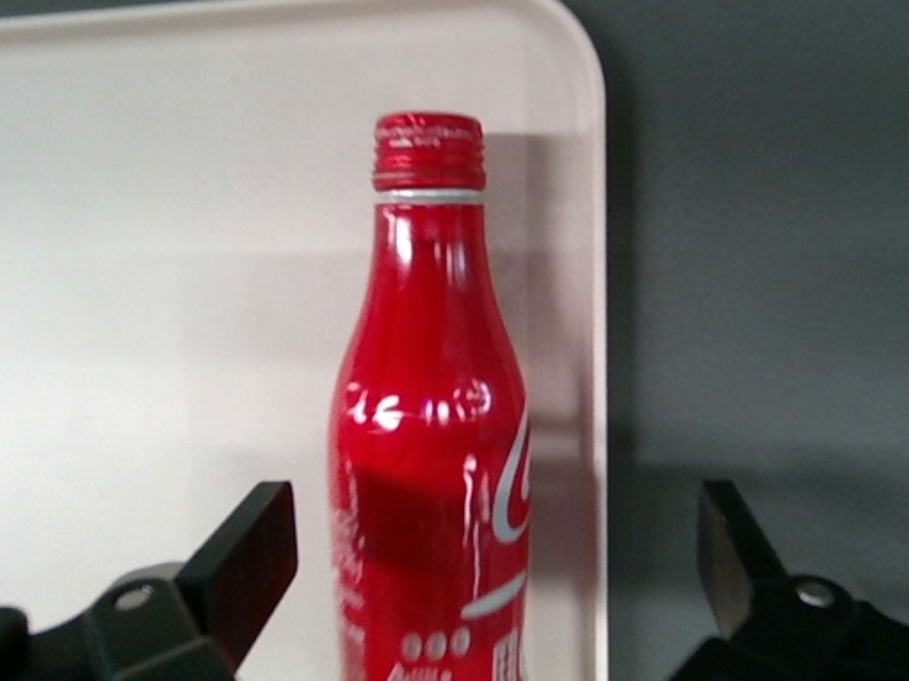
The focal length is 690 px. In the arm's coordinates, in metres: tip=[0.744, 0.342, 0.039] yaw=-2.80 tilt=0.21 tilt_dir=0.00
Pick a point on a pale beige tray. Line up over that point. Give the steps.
Pale beige tray: pixel (162, 160)
Where the gripper would land: (495, 486)
Gap right in the picture: about -0.124 m
Gap up in the picture: about 0.084 m
Picture right, in the arm's axes = (cos(yaw), sin(yaw)) = (cos(-2.80), sin(-2.80)) = (-0.942, -0.335)
Picture up, in the arm's axes = (-sin(yaw), cos(yaw)) = (0.335, -0.942)
Move = gap right * picture right + gap up * picture up = -0.124 * (-0.942, -0.335) + 0.084 * (0.335, -0.942) = (0.145, -0.038) m
Target = tip + move = (0.744, 0.342) + (0.145, -0.038) = (0.889, 0.304) m
Length of the move = sqrt(0.145^2 + (-0.038)^2) = 0.150 m
Lined up before moving (within 0.02 m)? 0.150 >= 0.02, so no
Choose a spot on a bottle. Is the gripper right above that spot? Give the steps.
Bottle: pixel (427, 436)
Where the gripper would land: (495, 486)
Gap right in the picture: about -0.013 m
Gap up in the picture: about 0.013 m
Picture right, in the arm's axes = (cos(yaw), sin(yaw)) = (cos(-2.80), sin(-2.80)) = (-0.942, -0.335)
Picture up, in the arm's axes = (-sin(yaw), cos(yaw)) = (0.335, -0.942)
Move = gap right * picture right + gap up * picture up = -0.013 * (-0.942, -0.335) + 0.013 * (0.335, -0.942) = (0.017, -0.008) m
Target = tip + move = (0.744, 0.342) + (0.017, -0.008) = (0.761, 0.334) m
Length of the move = sqrt(0.017^2 + (-0.008)^2) = 0.019 m
Lined up (within 0.02 m)? 0.019 < 0.02, so yes
